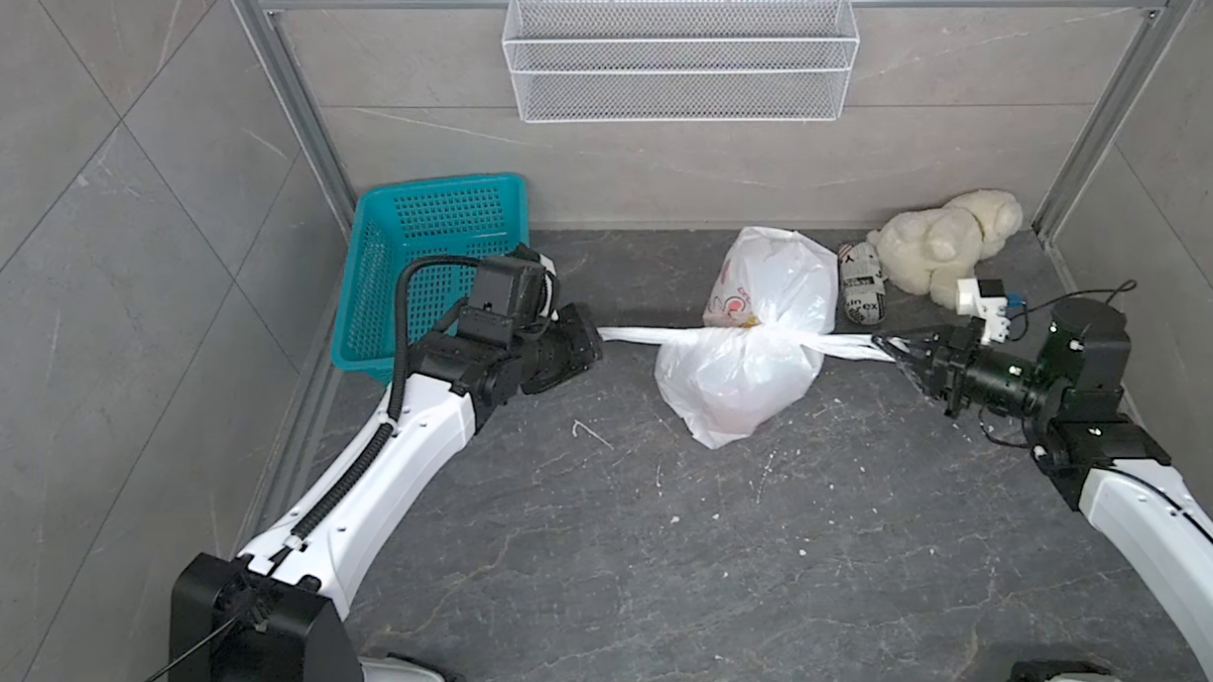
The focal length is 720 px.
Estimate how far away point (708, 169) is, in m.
1.180
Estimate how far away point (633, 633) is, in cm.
82.7
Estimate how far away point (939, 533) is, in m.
0.896
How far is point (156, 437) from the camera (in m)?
0.800
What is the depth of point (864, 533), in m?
0.899
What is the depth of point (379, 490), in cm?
48.2
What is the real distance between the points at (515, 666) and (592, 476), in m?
0.236
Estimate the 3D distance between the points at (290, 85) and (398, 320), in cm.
60.2
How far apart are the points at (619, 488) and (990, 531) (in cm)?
46.8
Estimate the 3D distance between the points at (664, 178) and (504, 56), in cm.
39.5
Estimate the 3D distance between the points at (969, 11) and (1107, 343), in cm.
55.7
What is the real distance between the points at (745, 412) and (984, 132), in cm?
63.7
